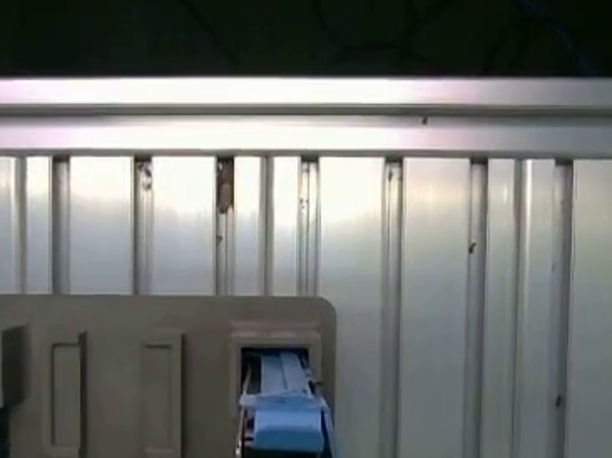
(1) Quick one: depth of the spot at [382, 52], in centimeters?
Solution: Approximately 115.3 centimeters.
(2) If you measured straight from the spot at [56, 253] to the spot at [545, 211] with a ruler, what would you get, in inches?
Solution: Approximately 9.3 inches.
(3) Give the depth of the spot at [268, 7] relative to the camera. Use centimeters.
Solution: Approximately 114.9 centimeters.
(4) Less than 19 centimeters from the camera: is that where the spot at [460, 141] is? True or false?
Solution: False.
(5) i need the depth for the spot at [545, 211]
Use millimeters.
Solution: Approximately 325 millimeters.
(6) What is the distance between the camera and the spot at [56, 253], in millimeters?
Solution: Approximately 316 millimeters.
